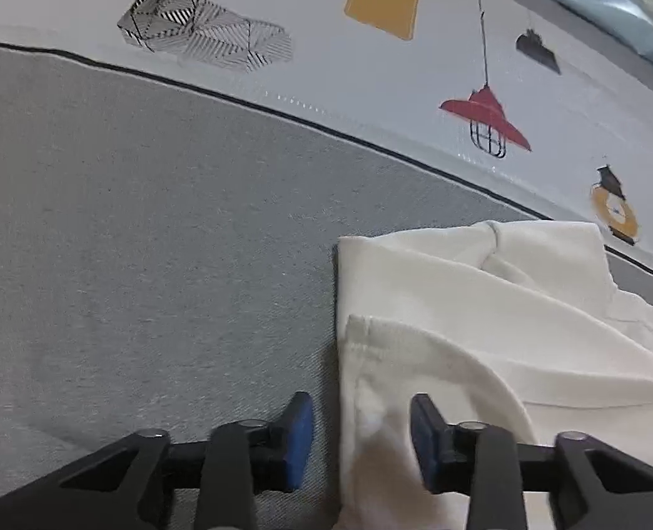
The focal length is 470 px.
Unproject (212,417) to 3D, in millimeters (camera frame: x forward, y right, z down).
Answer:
(193, -51, 66)

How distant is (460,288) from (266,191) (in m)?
0.112

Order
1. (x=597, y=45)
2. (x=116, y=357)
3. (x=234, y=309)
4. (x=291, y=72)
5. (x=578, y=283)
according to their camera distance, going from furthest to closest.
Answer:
1. (x=597, y=45)
2. (x=291, y=72)
3. (x=578, y=283)
4. (x=234, y=309)
5. (x=116, y=357)

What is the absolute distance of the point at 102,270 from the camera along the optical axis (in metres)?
0.204

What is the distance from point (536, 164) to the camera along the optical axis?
1.081 ft

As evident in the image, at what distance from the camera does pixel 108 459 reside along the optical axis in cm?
8.2

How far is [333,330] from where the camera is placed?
0.227m

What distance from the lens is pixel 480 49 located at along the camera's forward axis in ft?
1.233

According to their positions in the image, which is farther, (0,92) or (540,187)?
(540,187)

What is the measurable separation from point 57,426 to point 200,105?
18.8 centimetres

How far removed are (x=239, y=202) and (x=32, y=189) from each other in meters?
0.114

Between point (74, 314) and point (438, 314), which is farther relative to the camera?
point (438, 314)

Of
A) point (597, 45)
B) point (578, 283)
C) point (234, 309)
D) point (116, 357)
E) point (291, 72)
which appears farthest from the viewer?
point (597, 45)

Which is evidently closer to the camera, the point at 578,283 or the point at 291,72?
the point at 578,283

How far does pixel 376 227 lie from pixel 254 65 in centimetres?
13.4

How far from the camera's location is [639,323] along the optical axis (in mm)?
285

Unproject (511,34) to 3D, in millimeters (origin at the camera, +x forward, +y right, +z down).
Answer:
(411, 183, -240)

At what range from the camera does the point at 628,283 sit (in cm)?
31.3

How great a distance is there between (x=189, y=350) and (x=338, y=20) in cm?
26.8

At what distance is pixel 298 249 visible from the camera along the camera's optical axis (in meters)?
0.239

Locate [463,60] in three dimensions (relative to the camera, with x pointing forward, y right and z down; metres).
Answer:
(0.357, 0.112, -0.175)

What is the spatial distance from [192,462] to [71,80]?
250 millimetres

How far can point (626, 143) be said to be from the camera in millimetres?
402
